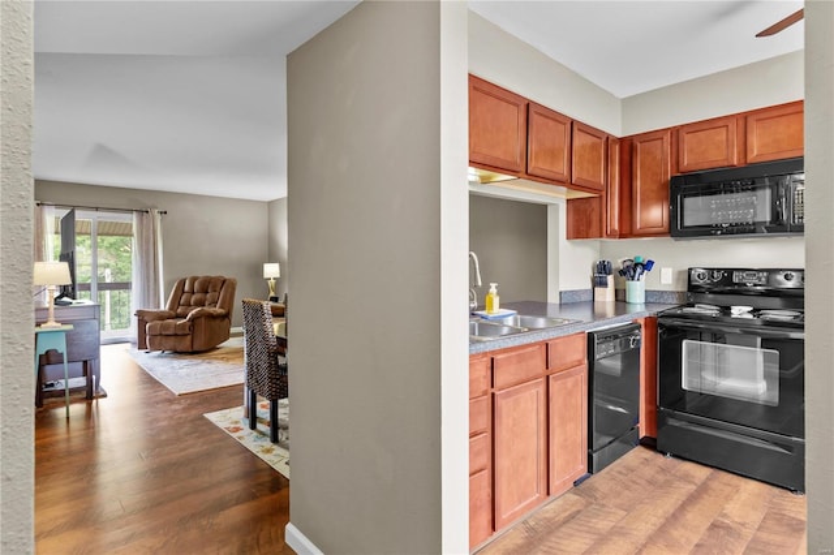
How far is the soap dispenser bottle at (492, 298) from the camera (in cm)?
278.1
